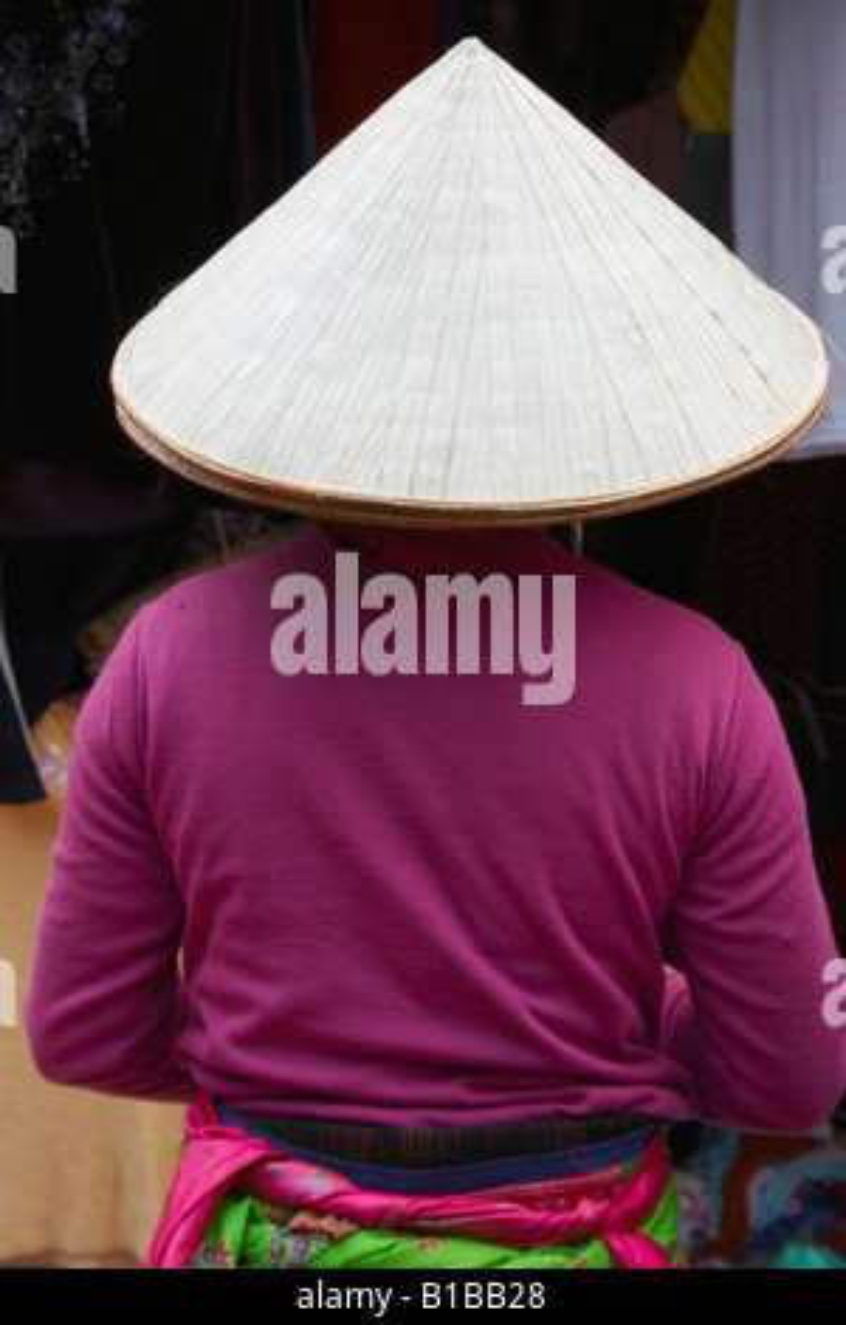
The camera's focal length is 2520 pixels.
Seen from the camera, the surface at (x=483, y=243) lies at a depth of 1.4m.
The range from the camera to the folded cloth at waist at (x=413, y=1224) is 1.5m.
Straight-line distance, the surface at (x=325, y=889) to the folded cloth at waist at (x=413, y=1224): 0.2m.
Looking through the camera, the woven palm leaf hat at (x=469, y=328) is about 1.4m away.
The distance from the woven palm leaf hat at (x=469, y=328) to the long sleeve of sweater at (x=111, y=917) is 0.4m.
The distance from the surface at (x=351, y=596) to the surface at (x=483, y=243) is 0.2m.
